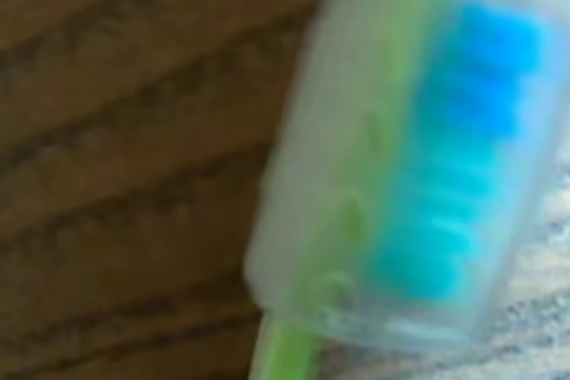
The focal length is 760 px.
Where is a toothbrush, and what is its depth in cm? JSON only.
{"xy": [409, 174], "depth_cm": 7.5}
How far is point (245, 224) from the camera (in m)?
0.083
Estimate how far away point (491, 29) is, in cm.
7.2
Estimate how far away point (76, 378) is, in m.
0.090
